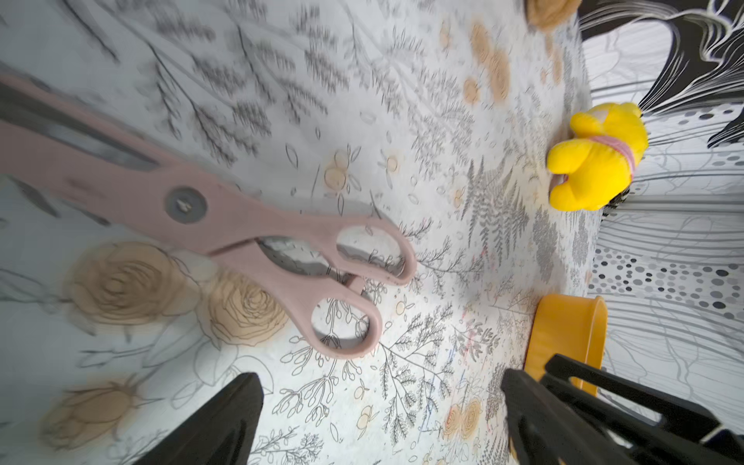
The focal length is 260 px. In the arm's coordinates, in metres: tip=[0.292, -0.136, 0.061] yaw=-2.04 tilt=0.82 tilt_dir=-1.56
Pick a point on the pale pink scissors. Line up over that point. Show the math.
Pale pink scissors: pixel (68, 152)
Going straight down, the gripper lands at: (308, 332)
Gap right in the picture ≈ -0.072 m
Gap up in the picture ≈ 0.075 m
Picture right, in the arm's axes = (cos(yaw), sin(yaw)) = (cos(-2.04), sin(-2.04)) = (-0.452, -0.892)
Picture up, in the arm's axes = (-sin(yaw), cos(yaw)) = (0.892, -0.452)
Move = gap right × picture right + gap up × picture up = -0.072 × (-0.452, -0.892) + 0.075 × (0.892, -0.452) = (0.099, 0.030) m
New position = tip + move = (0.292, -0.136) + (0.099, 0.030) = (0.391, -0.106) m
Distance to move = √(0.099² + 0.030²) = 0.103 m
Lined up to begin with (within 0.02 m)? 0.103 ≥ 0.02, so no
